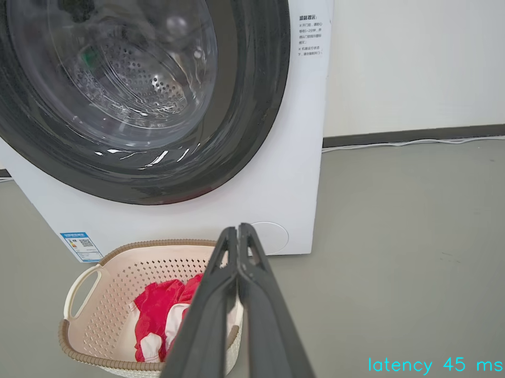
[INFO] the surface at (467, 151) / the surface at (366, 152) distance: 387 mm
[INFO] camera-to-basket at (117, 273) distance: 538 mm
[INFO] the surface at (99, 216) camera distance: 573 mm
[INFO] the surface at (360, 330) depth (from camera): 519 mm
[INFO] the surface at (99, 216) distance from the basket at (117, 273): 142 mm
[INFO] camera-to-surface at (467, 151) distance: 1059 mm
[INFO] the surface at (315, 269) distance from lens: 652 mm
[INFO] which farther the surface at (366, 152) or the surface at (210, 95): The surface at (366, 152)
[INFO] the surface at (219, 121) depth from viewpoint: 427 mm
